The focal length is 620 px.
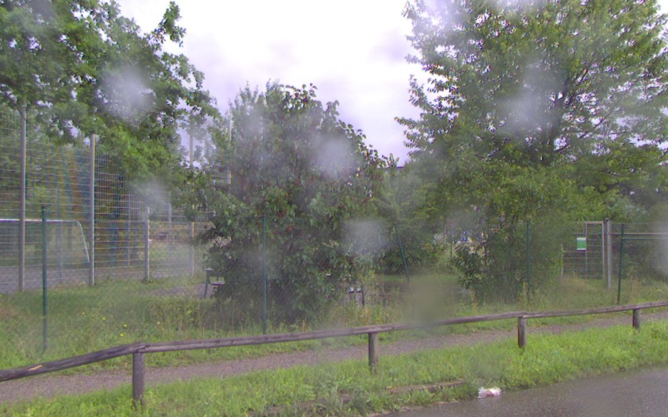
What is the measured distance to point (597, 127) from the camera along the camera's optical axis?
17.8 metres

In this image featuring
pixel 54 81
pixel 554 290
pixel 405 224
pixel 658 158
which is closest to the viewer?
pixel 54 81

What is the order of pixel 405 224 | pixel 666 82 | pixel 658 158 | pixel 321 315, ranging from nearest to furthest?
pixel 321 315 < pixel 666 82 < pixel 658 158 < pixel 405 224

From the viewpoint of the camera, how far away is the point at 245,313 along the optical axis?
10103mm

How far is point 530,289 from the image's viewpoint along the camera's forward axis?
1478cm

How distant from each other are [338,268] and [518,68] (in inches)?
397

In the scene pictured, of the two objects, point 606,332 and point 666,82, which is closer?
point 606,332

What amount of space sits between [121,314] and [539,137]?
43.3 ft

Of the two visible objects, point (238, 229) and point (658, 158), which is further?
point (658, 158)

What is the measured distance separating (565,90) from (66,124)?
1255 cm

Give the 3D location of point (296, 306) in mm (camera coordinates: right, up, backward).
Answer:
(-609, -1505, -9836)

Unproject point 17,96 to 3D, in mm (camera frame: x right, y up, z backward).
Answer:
(-5509, 1885, -10298)

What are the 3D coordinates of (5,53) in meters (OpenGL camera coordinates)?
(-5.80, 2.63, -10.42)

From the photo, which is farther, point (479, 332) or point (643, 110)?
point (643, 110)

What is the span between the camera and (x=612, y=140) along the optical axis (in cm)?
1709

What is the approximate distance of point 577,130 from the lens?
58.0 ft

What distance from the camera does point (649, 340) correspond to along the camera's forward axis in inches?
344

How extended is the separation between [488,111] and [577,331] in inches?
505

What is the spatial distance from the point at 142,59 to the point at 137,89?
22.9 inches

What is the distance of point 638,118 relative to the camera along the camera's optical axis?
16556 mm

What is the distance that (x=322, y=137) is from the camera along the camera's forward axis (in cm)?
1091

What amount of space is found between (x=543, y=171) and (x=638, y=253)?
1016cm

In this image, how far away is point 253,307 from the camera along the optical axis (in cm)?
1012
